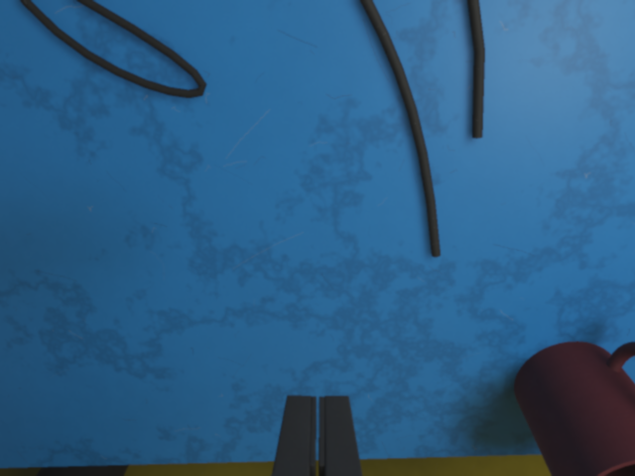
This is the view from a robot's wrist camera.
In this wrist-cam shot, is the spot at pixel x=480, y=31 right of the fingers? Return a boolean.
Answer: True
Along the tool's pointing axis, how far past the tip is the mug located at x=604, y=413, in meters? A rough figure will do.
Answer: The mug located at x=604, y=413: 0.12 meters.
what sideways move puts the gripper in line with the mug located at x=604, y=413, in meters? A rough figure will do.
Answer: 0.19 meters to the right, approximately.
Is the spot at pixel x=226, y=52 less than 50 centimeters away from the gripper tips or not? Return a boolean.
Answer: True
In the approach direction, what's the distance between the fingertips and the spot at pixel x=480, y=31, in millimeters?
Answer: Approx. 192 millimeters.
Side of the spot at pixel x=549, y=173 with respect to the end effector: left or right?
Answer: That's right.
